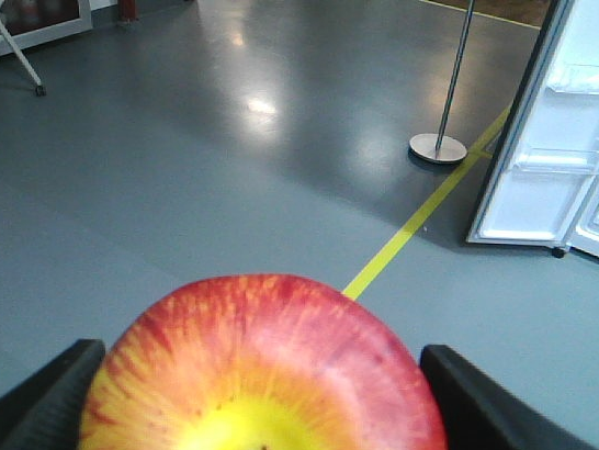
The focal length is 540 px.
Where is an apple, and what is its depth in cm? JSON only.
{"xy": [258, 401], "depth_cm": 9.3}
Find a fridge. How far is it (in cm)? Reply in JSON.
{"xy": [547, 194], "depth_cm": 187.2}
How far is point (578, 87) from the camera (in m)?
1.562
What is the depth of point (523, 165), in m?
1.759
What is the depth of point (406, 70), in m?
3.478
